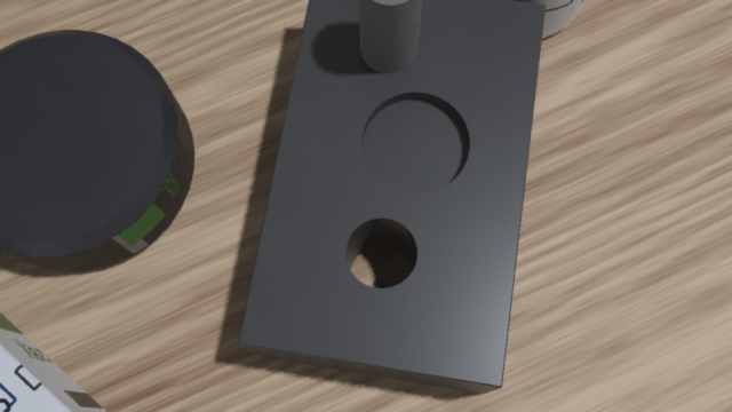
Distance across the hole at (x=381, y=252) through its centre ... 2 centimeters
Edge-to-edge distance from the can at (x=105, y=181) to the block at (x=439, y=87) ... 4 centimeters
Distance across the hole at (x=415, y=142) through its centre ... 4 centimeters
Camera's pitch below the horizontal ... 74 degrees
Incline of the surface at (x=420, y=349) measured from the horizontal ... 0 degrees
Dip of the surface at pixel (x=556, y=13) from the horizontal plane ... 90 degrees
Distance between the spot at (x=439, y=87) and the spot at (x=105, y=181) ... 12 centimeters
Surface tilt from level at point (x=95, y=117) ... 0 degrees
